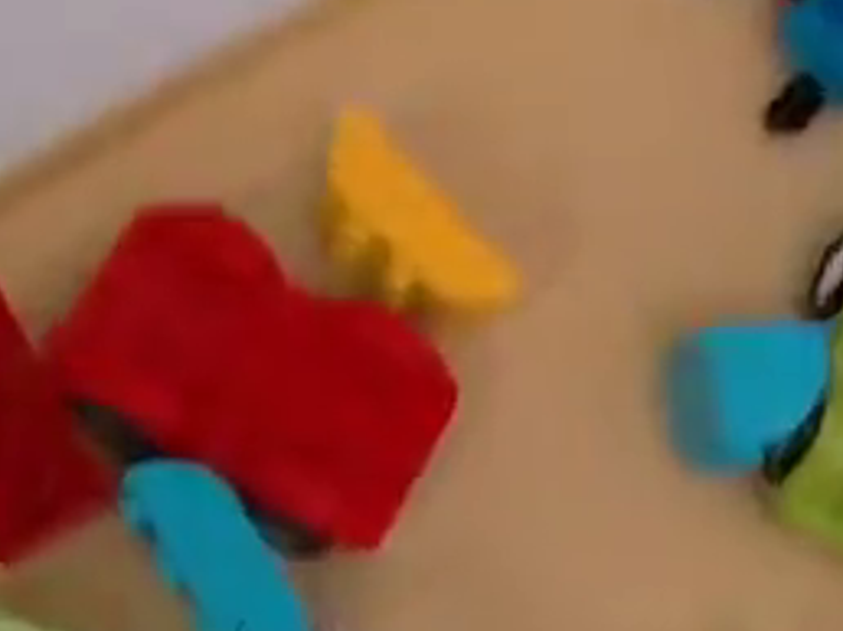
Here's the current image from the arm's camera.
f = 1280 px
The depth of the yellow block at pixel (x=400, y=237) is 13 inches.
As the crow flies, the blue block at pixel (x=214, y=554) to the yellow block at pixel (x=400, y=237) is 4 inches.
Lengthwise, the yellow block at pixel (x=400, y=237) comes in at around 2 inches.
